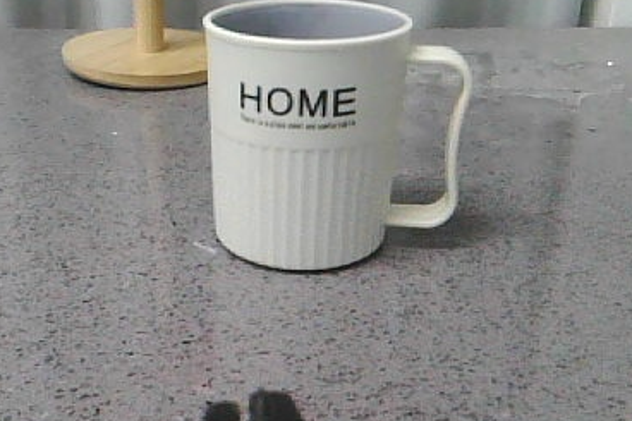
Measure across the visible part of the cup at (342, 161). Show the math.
True span ≈ 11.4 cm
Edges: (334, 1), (348, 263)
Span in the image = √((348 - 334)² + (263 - 1)²) = 262 px
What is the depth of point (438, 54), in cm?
33.3
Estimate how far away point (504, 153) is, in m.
0.47
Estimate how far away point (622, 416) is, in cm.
26.9
